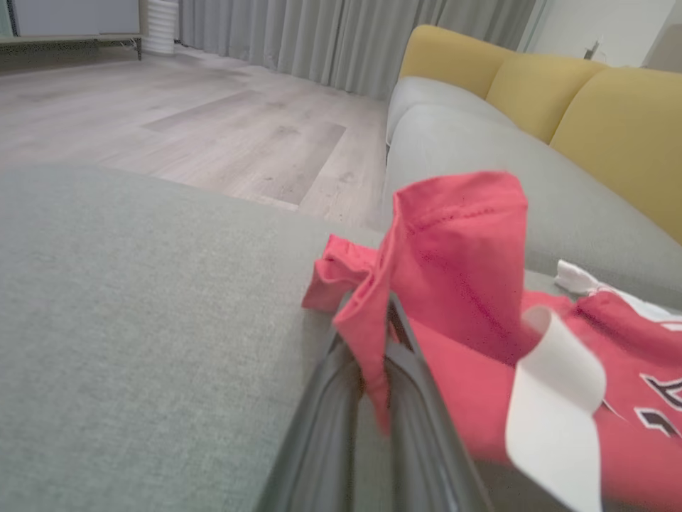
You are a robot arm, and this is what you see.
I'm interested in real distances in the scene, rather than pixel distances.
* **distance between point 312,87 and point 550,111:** 2.098 metres
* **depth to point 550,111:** 1.421 metres
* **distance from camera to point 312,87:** 3.008 metres
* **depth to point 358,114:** 2.563 metres
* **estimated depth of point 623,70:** 1.082 metres
